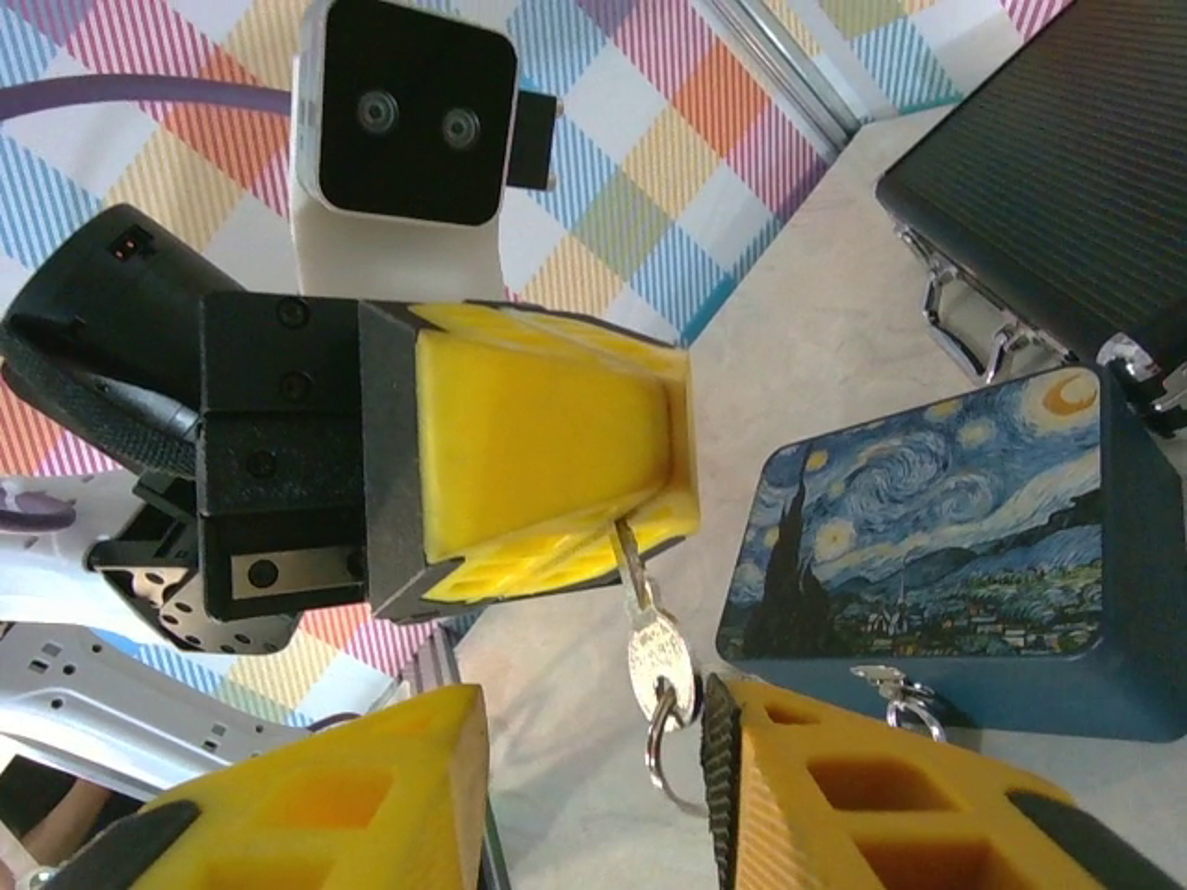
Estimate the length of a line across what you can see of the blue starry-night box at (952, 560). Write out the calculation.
Physical size: about 14.1 cm
Edge pixels: (952, 399), (952, 724)
Apparent size = 724 - 399 = 325 px
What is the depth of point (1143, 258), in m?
0.310
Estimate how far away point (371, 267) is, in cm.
16.3
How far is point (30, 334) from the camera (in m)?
0.188
